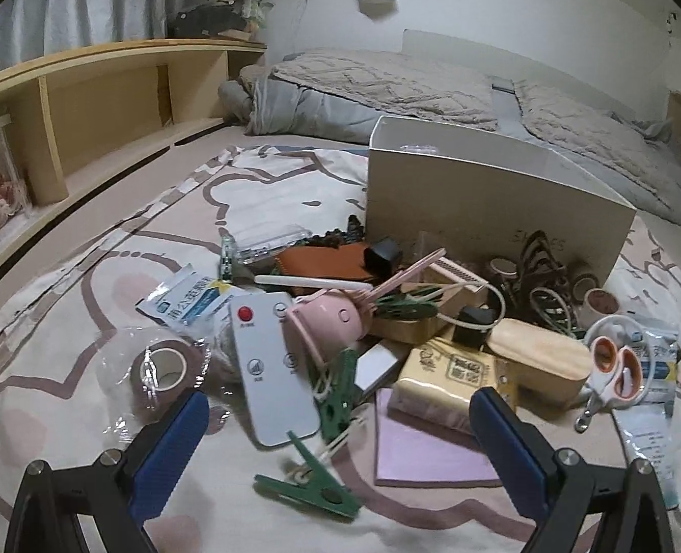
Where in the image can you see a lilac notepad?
[421, 457]

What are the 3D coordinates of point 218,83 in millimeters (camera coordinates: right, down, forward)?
(-392, -640, 828)

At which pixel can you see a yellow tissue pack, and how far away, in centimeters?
[446, 376], 15.9 centimeters

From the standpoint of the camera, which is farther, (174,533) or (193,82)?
(193,82)

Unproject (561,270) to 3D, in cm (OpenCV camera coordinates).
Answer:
(16.1, -0.8, 18.7)

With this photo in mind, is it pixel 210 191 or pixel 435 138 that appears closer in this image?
pixel 210 191

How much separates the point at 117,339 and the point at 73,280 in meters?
0.105

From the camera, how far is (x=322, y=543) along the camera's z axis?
10.2 cm

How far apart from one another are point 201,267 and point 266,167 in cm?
28.3

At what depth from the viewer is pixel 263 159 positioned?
509mm

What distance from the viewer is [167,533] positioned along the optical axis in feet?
0.300

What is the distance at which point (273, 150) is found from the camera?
1.763ft

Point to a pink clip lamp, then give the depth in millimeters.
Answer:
(329, 314), 168 millimeters

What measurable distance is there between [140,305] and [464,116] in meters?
0.861

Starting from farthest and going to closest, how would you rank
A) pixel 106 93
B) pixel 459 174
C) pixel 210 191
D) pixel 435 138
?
1. pixel 106 93
2. pixel 435 138
3. pixel 210 191
4. pixel 459 174

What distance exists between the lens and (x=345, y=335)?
169 millimetres

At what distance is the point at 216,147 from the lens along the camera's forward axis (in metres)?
0.659

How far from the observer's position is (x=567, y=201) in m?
0.232

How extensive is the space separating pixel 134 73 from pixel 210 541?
3.615 feet

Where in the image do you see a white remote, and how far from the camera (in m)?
(273, 370), 0.157 m

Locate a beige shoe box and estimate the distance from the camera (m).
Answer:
(492,208), 0.254 m

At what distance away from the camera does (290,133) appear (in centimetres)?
80.0
